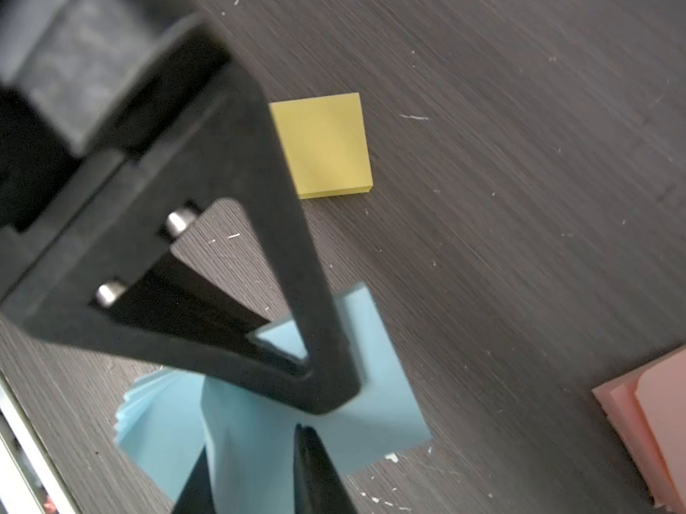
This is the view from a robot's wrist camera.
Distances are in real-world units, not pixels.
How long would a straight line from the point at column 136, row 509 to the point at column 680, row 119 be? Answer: ~490 millimetres
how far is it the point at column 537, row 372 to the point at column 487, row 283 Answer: ~64 millimetres
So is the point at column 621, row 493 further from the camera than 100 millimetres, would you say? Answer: yes
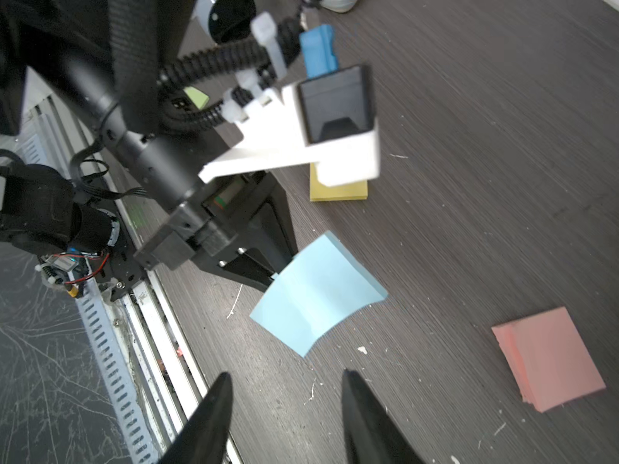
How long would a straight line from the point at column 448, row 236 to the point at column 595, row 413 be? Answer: ~210 millimetres
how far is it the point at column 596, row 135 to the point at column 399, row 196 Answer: ~238 millimetres
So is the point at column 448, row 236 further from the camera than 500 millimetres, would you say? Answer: no
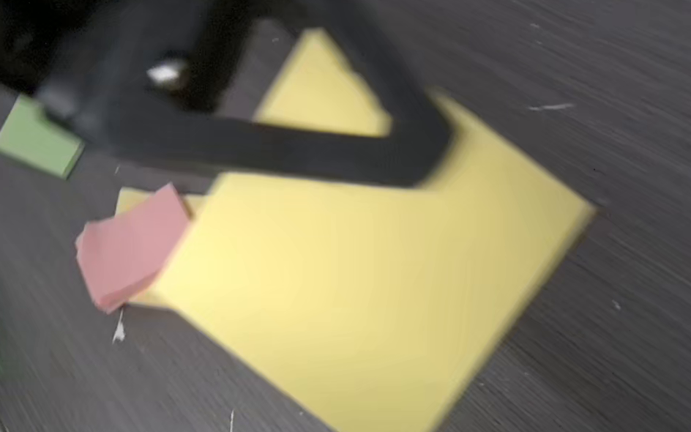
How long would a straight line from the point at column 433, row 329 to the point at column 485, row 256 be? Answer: ~20 millimetres
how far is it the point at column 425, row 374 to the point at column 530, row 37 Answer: ~272 millimetres
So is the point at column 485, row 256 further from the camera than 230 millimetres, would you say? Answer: no
